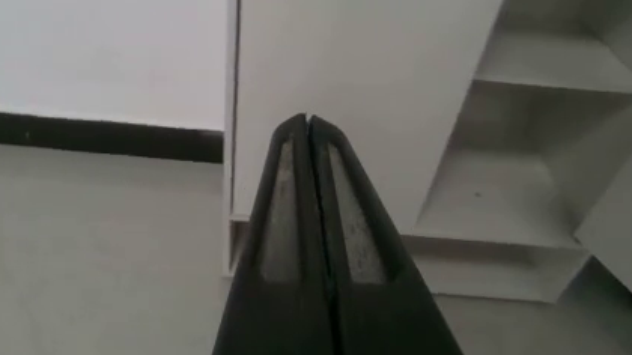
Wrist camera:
(1) In the actual world, the surface at 197,87 is how far from the surface at 157,69?
Solution: 64mm
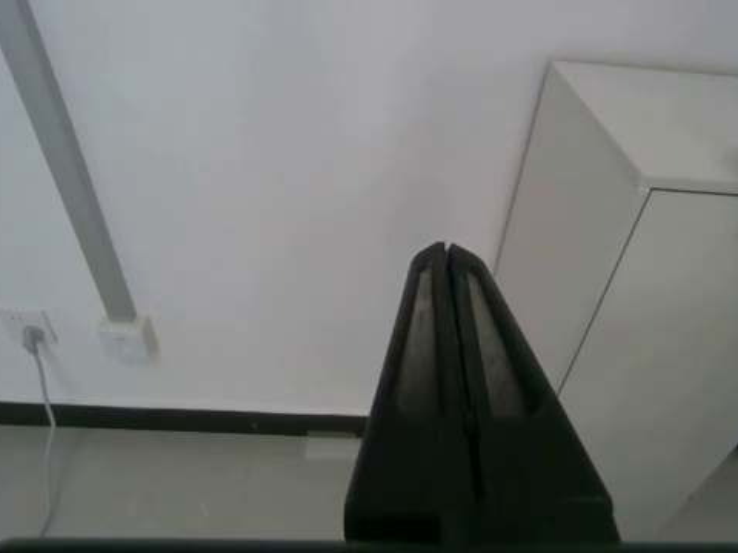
(2) In the actual world, the surface at 658,103 is how far from the surface at 54,349?
Solution: 824mm
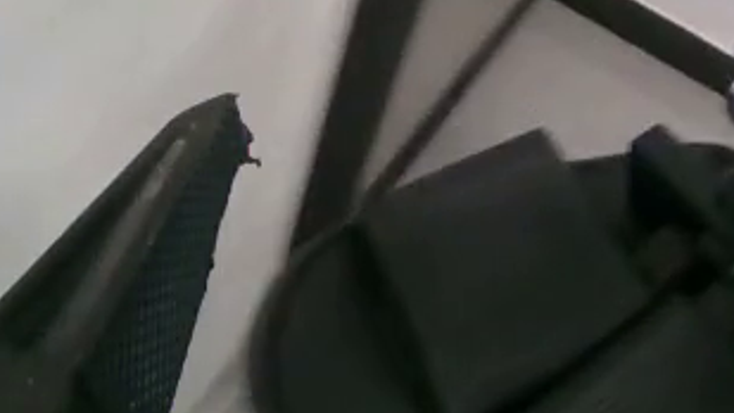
(3) In the actual world, the surface at 642,10 is how far from the surface at 526,115?
Solution: 254mm
